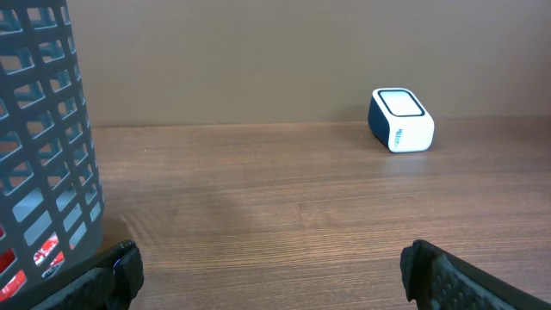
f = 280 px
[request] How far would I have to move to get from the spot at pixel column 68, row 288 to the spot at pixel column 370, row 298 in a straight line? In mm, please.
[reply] 269
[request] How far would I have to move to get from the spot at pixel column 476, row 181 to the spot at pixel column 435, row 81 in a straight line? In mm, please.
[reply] 280
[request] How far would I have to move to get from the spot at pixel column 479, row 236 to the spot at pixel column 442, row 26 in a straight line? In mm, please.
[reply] 437
